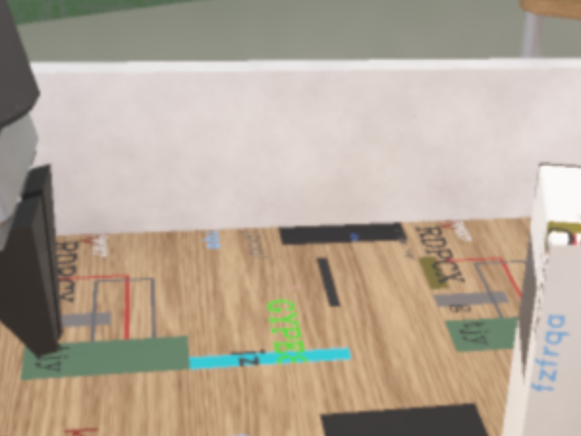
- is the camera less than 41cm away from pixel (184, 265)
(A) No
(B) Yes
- A
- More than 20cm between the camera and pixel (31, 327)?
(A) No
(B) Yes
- B
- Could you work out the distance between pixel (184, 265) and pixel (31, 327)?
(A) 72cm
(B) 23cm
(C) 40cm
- C
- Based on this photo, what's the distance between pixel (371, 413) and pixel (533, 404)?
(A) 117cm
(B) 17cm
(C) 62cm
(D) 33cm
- D
